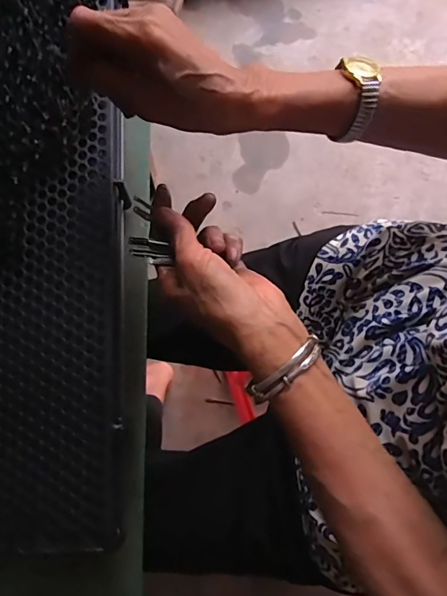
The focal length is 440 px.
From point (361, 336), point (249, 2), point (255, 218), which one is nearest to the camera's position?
point (361, 336)

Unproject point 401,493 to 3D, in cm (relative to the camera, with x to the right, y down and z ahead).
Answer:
(11.4, 12.6, 29.3)

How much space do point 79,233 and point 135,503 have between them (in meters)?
0.246

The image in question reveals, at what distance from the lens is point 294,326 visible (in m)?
0.299

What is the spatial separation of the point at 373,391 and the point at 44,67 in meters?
0.390

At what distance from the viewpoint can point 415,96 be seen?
340 mm

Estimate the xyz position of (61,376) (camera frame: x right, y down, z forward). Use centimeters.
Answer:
(-13.4, 6.5, 35.8)

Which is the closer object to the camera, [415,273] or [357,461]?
[357,461]

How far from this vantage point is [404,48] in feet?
3.622

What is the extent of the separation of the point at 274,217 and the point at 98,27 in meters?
0.836

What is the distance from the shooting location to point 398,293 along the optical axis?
0.397 meters

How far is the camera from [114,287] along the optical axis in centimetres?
37.1

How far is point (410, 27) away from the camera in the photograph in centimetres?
114.1

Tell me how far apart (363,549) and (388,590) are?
25 mm

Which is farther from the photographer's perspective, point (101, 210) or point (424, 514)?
point (101, 210)

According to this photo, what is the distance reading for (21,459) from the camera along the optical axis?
1.134 ft

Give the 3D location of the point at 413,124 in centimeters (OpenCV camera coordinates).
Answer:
(15.1, -14.0, 35.4)

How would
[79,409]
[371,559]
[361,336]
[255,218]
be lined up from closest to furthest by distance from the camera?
[371,559] → [79,409] → [361,336] → [255,218]

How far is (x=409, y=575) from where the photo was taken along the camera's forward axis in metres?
0.273

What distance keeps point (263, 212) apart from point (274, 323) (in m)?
0.827

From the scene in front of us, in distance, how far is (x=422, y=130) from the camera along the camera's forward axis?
35.9 cm

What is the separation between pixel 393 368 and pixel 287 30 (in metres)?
1.127

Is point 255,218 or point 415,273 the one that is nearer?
point 415,273
